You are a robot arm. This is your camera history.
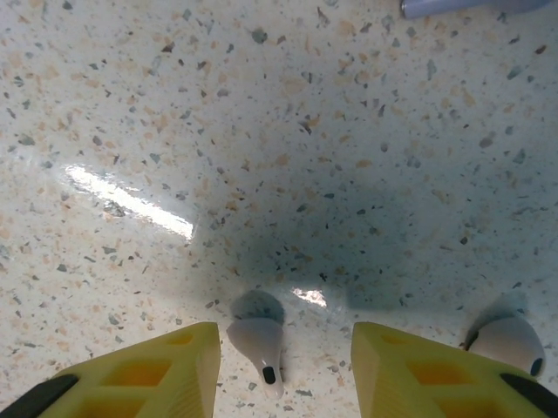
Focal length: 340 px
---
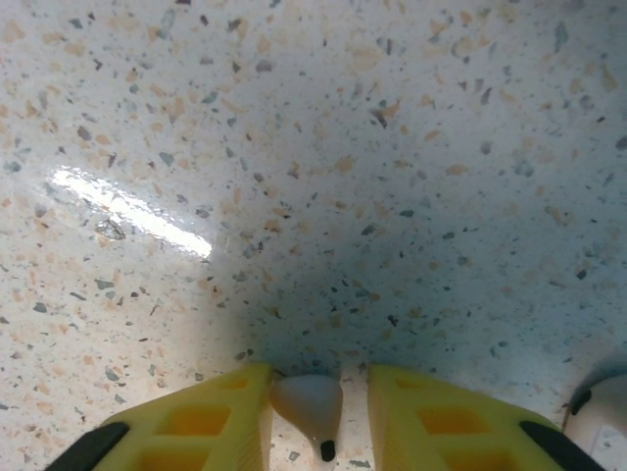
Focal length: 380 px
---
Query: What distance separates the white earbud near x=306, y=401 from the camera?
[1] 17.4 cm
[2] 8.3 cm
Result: 2
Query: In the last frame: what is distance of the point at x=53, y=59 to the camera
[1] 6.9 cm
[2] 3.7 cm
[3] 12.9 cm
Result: 1
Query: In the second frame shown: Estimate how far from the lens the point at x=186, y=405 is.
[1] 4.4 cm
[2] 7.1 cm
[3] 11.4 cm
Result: 2
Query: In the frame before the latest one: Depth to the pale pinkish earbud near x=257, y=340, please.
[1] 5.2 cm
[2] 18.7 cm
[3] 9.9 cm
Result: 3
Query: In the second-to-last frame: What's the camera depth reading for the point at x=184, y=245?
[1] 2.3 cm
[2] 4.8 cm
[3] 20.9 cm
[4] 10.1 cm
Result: 4
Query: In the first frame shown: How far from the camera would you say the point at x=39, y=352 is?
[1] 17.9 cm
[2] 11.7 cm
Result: 2
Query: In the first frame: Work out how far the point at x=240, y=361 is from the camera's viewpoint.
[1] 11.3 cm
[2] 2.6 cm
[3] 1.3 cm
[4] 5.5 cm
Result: 1
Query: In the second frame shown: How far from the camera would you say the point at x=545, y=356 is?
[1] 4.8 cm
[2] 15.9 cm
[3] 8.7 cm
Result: 3
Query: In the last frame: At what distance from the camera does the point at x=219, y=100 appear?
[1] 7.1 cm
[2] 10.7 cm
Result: 1
